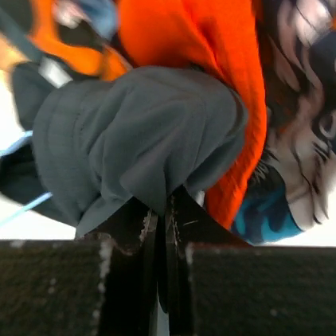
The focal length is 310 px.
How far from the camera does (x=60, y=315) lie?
0.094 ft

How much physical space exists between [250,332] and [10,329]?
0.02 meters

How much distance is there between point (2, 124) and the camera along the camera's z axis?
1.873 feet

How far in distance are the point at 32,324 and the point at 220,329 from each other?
0.057 feet

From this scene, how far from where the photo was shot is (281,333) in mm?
28

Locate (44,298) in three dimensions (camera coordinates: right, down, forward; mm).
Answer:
(-12, 13, 30)

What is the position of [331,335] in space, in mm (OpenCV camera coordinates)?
(15, 15, 28)

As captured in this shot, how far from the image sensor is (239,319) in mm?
29

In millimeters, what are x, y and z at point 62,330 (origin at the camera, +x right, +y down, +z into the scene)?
(-10, 15, 28)

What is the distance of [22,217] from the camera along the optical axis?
0.50m

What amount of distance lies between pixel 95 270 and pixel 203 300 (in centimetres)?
1.1

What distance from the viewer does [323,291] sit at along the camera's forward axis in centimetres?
3.0

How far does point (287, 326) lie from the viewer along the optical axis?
1.12 inches

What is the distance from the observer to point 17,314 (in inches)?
1.13

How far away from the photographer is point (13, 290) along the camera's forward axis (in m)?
0.03
